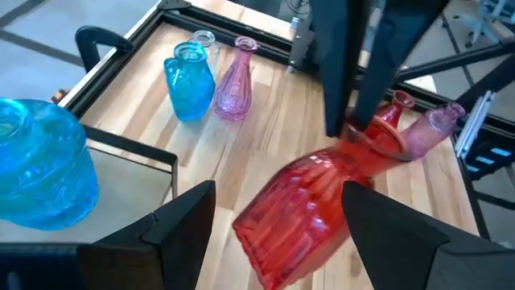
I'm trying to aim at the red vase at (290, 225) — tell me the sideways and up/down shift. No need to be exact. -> 6 mm right, then 28 mm down
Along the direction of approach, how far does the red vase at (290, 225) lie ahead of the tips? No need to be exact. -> 15 mm
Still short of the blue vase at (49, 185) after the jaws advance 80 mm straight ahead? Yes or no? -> no
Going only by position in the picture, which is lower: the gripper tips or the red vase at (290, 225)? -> the red vase at (290, 225)
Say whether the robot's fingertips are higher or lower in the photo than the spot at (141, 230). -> higher
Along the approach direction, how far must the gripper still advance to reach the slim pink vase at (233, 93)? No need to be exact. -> 354 mm
